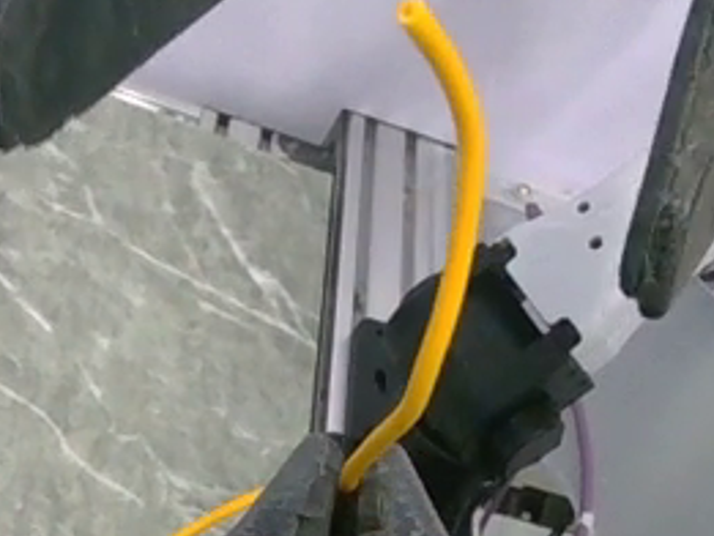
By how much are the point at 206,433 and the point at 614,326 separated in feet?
0.695

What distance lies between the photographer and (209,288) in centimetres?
65.1

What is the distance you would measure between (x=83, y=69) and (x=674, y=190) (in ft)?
0.224

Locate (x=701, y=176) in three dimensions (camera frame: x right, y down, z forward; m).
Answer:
(0.032, -0.008, 0.108)

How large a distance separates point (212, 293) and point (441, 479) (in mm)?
179

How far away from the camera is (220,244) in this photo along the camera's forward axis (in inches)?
26.66

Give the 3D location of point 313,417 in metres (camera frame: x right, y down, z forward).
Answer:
(-0.022, 0.079, 0.619)

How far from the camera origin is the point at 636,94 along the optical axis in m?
0.796

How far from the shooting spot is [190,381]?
1.979 feet

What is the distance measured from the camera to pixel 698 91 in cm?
10.9

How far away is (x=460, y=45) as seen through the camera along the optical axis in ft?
2.528

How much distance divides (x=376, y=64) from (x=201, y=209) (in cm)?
17.2

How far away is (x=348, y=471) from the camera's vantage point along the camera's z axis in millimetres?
129

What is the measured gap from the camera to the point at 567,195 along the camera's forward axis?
849mm

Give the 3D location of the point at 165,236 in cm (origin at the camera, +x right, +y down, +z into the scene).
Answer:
(-10.5, -1.7, 66.5)

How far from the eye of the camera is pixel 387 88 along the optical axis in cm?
79.9
